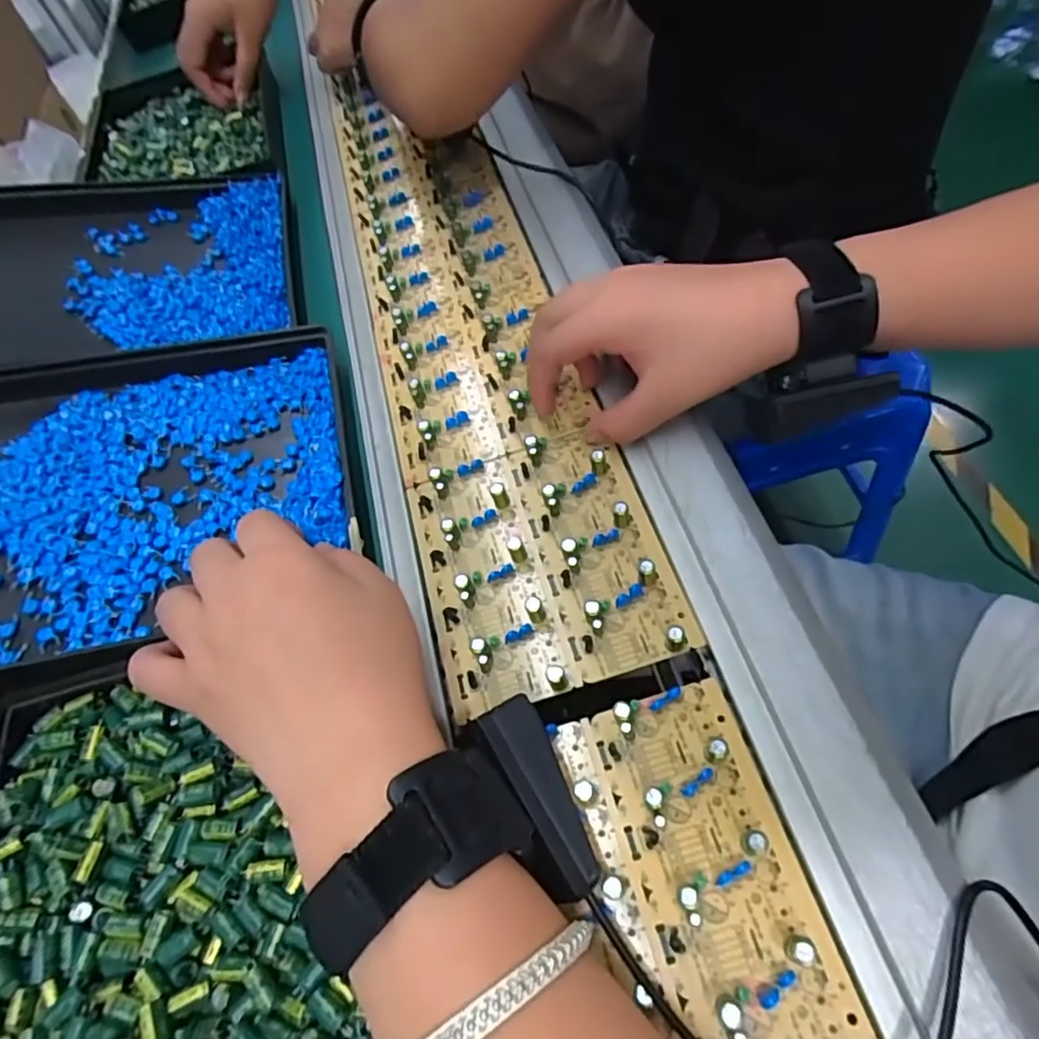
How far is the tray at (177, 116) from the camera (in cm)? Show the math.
Endpoints: (92, 134), (281, 126)
Real span: about 16.8 cm
Span in pixels = sqrt((281 - 92)^2 + (134 - 126)^2) = 189 px
Focal length: about 630 px
Depth = focal length * real span / span in pixels = 630 * 16.8 / 189 = 56.0 cm
